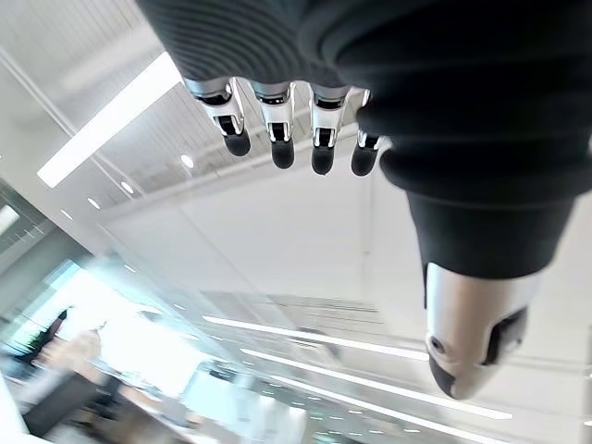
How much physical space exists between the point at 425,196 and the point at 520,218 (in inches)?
0.91

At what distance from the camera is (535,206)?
0.069 m

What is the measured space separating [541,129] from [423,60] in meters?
0.025

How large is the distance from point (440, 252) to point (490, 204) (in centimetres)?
2.7

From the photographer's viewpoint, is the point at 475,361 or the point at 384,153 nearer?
the point at 384,153

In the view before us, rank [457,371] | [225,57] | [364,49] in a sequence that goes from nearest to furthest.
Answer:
[364,49] < [225,57] < [457,371]

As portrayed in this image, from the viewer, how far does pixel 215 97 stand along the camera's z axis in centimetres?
11.0

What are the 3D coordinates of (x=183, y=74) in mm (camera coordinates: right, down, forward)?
(-38, -52, 93)

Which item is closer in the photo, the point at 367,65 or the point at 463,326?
the point at 367,65

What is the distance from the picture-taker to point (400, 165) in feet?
0.244

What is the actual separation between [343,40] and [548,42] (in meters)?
0.038

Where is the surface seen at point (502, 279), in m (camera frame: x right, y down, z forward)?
(0.061, 0.013, 0.088)

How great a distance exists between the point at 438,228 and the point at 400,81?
4.3cm

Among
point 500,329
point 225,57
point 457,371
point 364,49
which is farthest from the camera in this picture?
point 457,371

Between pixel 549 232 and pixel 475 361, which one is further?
pixel 475 361

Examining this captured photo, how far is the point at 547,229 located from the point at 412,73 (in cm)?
5.5

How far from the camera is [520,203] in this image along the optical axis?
66mm

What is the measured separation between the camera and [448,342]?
0.125 m

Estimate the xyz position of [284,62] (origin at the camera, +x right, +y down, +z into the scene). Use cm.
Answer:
(-0.5, -5.3, 8.8)

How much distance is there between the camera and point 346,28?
6.4 centimetres

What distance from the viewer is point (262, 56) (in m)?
0.087

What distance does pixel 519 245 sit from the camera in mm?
79

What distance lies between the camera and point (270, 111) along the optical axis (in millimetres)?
147
